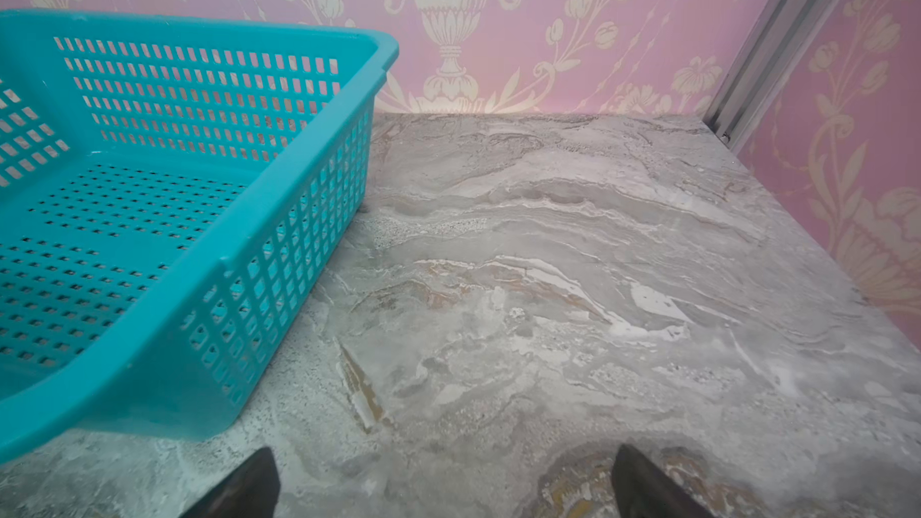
Which way and how far, horizontally and vertically, to line the fingers up with the basket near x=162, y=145?
10.4 in left, then 1.8 in up

How far does the hand need to go straight ahead to be even with the basket?
10.6 in

